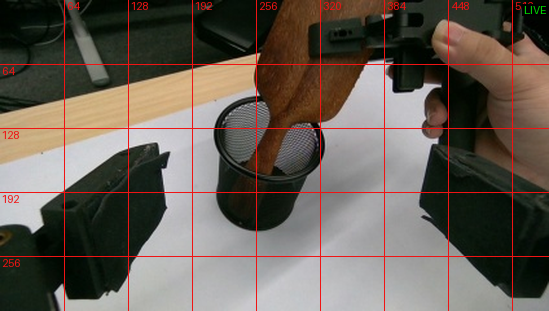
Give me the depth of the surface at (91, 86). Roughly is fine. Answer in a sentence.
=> The surface at (91, 86) appears at a camera distance of 123 cm.
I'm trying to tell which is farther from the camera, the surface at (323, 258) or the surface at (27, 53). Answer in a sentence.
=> When the surface at (323, 258) and the surface at (27, 53) are compared by camera distance, the farther is the surface at (27, 53).
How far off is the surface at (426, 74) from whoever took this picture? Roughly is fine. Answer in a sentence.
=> The surface at (426, 74) lies at roughly 23 cm from the camera.
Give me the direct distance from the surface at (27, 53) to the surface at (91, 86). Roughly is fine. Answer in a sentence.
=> The straight-line distance between the surface at (27, 53) and the surface at (91, 86) is 37 cm.
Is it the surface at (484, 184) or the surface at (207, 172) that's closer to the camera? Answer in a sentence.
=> Of the surface at (484, 184) and the surface at (207, 172), the camera is closer to the surface at (484, 184).
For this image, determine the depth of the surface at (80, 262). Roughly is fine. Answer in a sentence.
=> The range from the camera to the surface at (80, 262) is 6 cm.
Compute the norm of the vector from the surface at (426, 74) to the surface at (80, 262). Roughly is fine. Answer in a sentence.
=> From the surface at (426, 74) to the surface at (80, 262) it is 25 cm.
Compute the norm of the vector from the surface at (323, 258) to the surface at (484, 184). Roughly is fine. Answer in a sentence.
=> The segment joining the surface at (323, 258) and the surface at (484, 184) has a length of 22 cm.
